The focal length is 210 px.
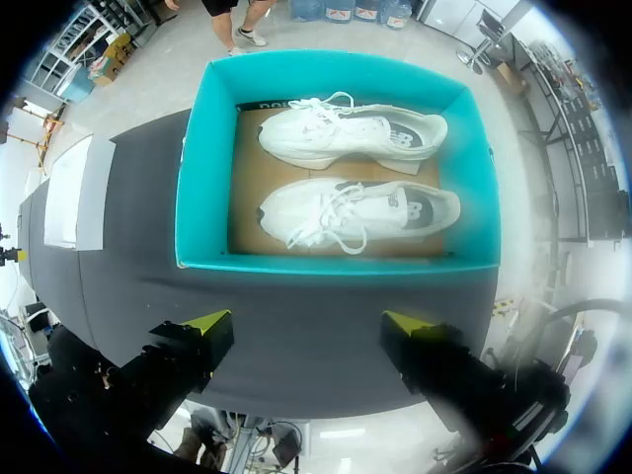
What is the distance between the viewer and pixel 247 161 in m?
0.334

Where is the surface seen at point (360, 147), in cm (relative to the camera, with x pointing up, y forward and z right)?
(12.8, 26.5, 7.1)

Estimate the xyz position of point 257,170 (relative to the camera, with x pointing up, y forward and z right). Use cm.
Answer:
(11.8, 33.5, -8.9)

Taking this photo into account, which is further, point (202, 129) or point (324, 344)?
point (324, 344)

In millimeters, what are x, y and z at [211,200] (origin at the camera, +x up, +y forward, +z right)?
(55, 268, -138)

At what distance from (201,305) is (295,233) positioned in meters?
0.243

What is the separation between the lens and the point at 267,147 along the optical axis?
0.300 m

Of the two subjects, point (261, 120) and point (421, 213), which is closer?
point (421, 213)

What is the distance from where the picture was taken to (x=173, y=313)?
34.7cm

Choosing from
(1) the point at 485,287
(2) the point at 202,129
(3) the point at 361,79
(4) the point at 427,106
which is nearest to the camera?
(2) the point at 202,129

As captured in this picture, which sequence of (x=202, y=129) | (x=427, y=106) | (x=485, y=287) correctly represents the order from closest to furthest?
(x=202, y=129)
(x=427, y=106)
(x=485, y=287)

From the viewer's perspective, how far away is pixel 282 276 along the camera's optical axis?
347 millimetres

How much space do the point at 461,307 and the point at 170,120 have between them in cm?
77.8

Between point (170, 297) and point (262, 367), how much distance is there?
23.4 cm

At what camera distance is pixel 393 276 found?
347mm

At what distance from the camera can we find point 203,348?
0.237ft

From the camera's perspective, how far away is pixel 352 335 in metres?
0.349

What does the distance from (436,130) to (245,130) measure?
0.320 metres

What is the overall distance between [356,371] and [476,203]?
0.374 m

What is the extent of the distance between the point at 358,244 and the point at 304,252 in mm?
100

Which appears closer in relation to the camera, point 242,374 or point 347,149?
point 347,149

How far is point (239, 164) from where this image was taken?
0.334m

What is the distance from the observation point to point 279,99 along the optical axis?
0.306 metres
